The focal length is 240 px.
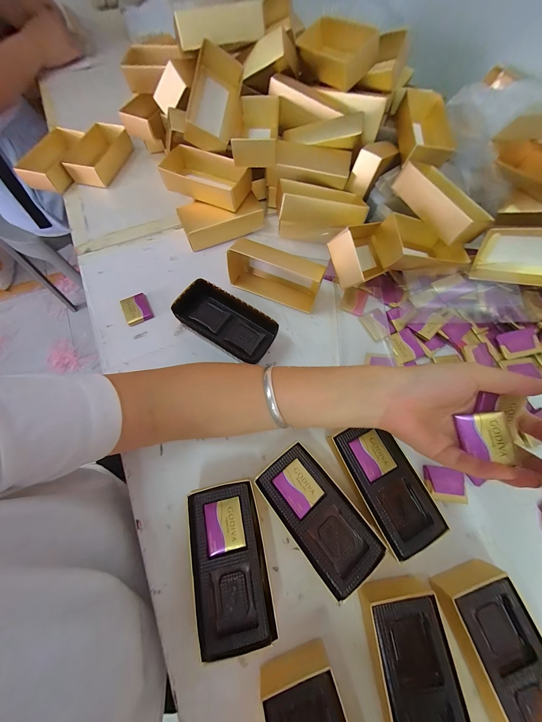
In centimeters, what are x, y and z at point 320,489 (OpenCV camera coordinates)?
(4.5, 11.8, 22.0)

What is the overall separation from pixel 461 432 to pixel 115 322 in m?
0.391

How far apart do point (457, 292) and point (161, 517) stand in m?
0.437

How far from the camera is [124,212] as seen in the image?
0.415m

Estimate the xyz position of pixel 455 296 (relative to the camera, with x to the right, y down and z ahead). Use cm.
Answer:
(24.3, -8.5, 31.5)

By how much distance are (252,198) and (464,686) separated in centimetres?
55.8

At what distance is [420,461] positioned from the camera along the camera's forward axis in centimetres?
25.8

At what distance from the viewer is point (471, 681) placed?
20.0 cm

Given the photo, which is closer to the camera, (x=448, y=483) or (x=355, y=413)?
(x=355, y=413)

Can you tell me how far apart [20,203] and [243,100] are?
692mm

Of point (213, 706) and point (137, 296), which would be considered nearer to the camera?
point (213, 706)

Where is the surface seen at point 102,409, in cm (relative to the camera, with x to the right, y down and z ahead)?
(-12.5, 3.6, 17.8)

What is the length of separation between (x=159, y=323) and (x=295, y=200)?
0.760 ft

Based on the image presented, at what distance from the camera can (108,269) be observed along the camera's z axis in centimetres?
34.3

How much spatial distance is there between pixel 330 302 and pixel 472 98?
29.4 centimetres

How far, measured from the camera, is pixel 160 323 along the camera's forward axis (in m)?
0.312

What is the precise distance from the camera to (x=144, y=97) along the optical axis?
39.5 centimetres

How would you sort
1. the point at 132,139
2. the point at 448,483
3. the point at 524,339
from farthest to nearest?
1. the point at 132,139
2. the point at 524,339
3. the point at 448,483

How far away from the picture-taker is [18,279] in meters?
1.183

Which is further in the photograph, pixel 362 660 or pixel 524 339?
pixel 524 339

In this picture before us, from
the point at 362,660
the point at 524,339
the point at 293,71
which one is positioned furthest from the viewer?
the point at 293,71

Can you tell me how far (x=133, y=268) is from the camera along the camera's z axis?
0.344 meters

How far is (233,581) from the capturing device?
199 millimetres
